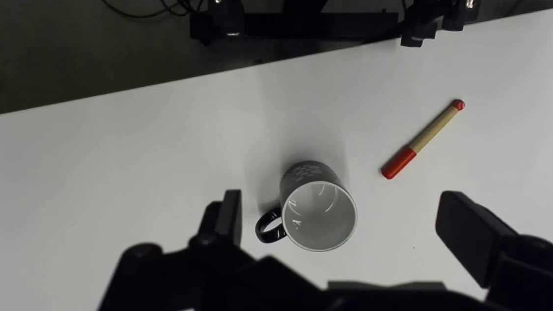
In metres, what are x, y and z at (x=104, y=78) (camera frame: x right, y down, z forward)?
(-0.608, -0.273, 1.275)

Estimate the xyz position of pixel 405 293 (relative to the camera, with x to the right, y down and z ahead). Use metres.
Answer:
(0.034, 0.037, 0.096)

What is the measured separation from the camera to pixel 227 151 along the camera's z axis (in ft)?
1.62

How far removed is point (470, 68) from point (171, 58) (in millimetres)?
1029

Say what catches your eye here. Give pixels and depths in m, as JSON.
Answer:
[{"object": "cup", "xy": [319, 214], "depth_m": 0.500}]

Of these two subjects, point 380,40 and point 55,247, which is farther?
point 55,247

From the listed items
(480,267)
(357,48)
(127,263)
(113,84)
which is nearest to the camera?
(127,263)

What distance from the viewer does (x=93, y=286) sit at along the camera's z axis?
536 mm

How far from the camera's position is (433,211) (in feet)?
1.64

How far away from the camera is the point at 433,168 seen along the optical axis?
1.607 ft

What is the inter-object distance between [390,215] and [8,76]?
139.8 cm

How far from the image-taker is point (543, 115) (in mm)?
474

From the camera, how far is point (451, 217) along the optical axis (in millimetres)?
152

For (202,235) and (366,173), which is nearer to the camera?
(202,235)

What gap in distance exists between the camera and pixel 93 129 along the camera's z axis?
49.4 cm

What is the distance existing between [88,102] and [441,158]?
482 millimetres

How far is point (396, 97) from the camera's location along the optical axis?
47.6 centimetres

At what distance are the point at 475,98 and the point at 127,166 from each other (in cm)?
47.5
